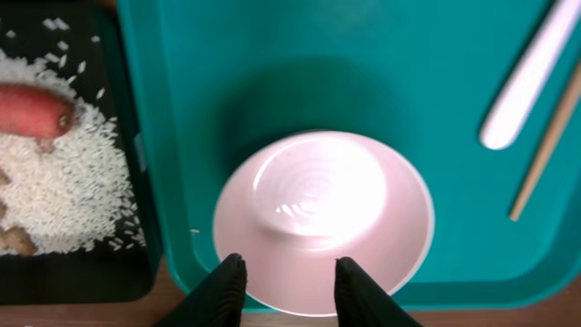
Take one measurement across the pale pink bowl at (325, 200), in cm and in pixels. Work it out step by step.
Physical span ≈ 12.8 cm
Opposite edges: (220, 258), (425, 185)
Apparent span = √((425 - 220)² + (258 - 185)²) = 218 px
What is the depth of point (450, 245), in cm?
22.5
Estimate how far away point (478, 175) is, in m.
0.202
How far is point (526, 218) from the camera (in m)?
0.217
